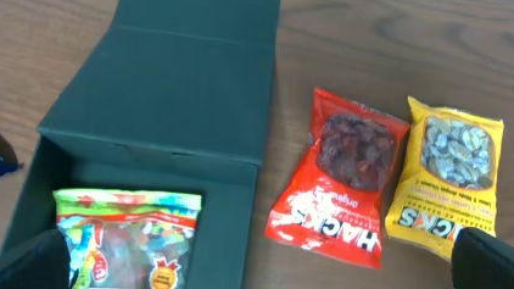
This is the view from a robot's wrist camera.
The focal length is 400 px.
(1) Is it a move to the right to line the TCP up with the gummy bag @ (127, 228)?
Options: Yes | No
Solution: No
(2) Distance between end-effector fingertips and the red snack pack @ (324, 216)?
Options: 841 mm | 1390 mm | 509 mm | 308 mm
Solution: 308 mm
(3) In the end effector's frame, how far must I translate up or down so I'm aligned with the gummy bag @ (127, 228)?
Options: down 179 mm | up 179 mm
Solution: down 179 mm
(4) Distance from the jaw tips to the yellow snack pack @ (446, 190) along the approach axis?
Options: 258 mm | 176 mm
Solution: 258 mm
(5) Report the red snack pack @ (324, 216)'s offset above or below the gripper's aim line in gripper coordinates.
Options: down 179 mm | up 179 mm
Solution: down 179 mm
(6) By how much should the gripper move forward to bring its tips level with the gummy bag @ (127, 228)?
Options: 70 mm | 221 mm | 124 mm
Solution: 221 mm
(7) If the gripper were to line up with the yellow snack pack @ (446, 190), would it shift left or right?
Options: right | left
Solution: right
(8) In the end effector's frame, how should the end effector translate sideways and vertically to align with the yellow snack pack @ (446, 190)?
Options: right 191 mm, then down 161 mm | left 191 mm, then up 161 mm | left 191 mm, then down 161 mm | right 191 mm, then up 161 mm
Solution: right 191 mm, then down 161 mm
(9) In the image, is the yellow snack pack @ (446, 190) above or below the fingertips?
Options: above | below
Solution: above
